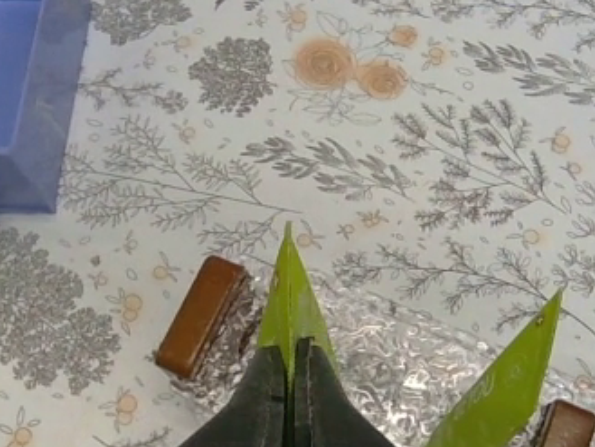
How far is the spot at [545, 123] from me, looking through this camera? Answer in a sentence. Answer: The camera is 17.8 inches from the spot at [545, 123].
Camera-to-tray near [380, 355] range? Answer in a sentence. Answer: That's 15.6 inches.
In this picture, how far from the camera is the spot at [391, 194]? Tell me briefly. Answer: 17.3 inches, roughly.
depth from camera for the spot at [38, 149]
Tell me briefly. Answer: Depth: 16.6 inches.
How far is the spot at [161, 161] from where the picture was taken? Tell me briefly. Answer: Roughly 18.0 inches.
